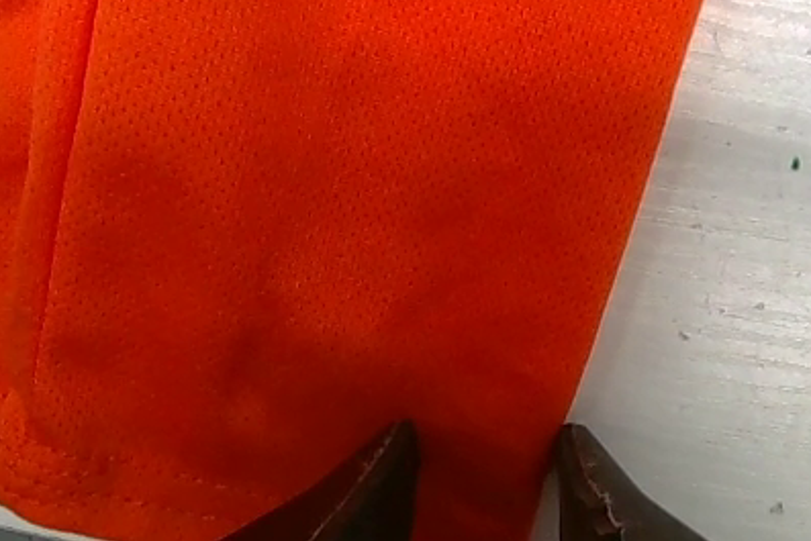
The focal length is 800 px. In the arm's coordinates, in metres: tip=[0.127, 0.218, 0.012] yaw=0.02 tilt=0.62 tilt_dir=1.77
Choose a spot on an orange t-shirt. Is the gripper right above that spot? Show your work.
Orange t-shirt: at (258, 152)
Where the gripper would land: (485, 446)
Offset right in the image ≈ -0.035 m
Offset up in the image ≈ 0.054 m
Image right, in the arm's axes = (cos(yaw), sin(yaw)) = (cos(0.02), sin(0.02)) = (1.000, 0.020)
Image up, in the arm's axes = (-sin(yaw), cos(yaw)) = (-0.020, 1.000)
Move = offset right × image right + offset up × image up = -0.035 × (1.000, 0.020) + 0.054 × (-0.020, 1.000) = (-0.036, 0.053) m
Target = tip + move = (0.127, 0.218) + (-0.036, 0.053) = (0.091, 0.271) m
Length of the move = √((-0.036)² + 0.053²) = 0.064 m
Lined up (within 0.02 m)? 0.064 ≥ 0.02, so no
